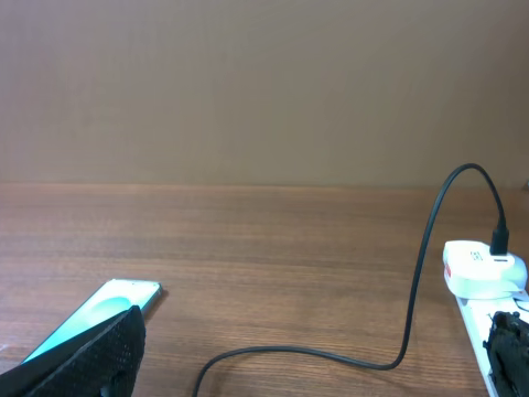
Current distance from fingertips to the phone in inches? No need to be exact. 14
